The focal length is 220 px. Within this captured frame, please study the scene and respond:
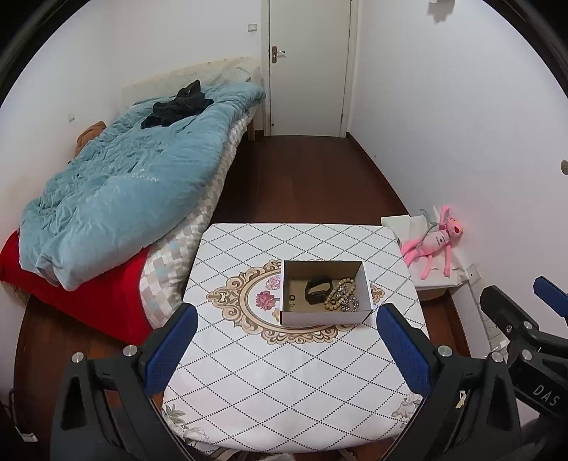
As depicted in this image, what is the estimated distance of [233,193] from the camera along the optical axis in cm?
148.6

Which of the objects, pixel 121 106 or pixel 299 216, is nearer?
pixel 299 216

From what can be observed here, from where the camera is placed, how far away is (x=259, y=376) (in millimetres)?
355

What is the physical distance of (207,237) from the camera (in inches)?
23.46

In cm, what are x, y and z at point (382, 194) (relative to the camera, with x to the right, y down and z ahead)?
(74.3, -35.3, 152.6)

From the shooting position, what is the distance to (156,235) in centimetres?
50.3

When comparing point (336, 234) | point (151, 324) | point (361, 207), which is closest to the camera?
point (151, 324)

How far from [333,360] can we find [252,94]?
178.4 cm

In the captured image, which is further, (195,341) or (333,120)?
(333,120)

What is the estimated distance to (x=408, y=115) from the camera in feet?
3.477

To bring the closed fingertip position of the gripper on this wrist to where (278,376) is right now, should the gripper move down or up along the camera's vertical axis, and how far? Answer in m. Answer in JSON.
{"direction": "down", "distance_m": 0.223}

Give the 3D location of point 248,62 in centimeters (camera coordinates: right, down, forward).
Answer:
(-35.5, -169.1, 152.8)

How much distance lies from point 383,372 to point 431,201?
100.2 cm

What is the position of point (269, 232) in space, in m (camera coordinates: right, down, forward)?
(-0.046, -0.025, 0.611)

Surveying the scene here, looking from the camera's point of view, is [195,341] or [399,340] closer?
[399,340]

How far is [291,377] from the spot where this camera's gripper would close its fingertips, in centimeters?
31.7

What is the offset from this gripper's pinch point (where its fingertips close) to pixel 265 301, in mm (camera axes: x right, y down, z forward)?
(-45, 100, 337)

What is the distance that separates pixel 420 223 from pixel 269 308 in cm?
92.1

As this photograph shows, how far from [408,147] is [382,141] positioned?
0.400 meters

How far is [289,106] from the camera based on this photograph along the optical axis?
1985mm

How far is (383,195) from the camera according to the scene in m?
1.519

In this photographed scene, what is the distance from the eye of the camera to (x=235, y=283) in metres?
0.499

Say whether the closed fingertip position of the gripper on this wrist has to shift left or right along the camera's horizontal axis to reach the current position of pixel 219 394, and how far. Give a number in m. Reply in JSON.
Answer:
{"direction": "left", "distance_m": 0.126}

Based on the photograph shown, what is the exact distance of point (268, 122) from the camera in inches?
83.34

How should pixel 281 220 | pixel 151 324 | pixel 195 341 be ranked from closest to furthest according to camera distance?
pixel 195 341
pixel 151 324
pixel 281 220

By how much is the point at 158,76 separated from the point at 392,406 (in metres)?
2.801

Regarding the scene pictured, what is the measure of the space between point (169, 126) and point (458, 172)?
1627 mm
